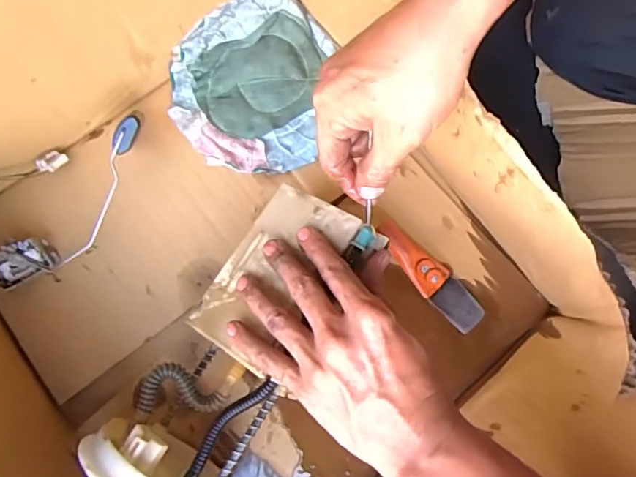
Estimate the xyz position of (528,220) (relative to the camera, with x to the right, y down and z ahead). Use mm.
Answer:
(168, -14, 405)

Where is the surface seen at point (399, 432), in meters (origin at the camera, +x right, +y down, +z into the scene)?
(0.048, 0.113, 0.299)

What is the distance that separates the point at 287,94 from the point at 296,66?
0.028m

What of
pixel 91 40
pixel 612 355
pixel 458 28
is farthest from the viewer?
pixel 91 40

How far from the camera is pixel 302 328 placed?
334mm

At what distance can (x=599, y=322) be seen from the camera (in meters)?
0.379

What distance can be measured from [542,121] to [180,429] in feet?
1.460

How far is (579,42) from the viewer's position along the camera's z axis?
425mm

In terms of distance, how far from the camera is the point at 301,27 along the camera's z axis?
1.615 ft

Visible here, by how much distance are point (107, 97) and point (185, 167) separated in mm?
93

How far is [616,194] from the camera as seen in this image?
1.505 ft

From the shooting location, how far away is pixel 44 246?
1.522 ft

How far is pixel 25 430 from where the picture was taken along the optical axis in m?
0.416

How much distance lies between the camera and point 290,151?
47.8 cm

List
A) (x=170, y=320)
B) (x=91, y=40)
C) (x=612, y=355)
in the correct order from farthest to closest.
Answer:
1. (x=170, y=320)
2. (x=91, y=40)
3. (x=612, y=355)

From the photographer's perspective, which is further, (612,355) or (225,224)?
(225,224)

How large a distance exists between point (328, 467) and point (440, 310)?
166 millimetres

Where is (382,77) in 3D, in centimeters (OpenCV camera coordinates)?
(3.5, -8.7, 27.8)

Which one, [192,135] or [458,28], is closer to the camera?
[458,28]

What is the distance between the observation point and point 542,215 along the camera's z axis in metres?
0.379

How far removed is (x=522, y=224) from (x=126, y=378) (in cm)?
36.1

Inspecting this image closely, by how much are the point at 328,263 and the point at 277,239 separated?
53 mm

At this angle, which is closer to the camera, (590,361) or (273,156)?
(590,361)
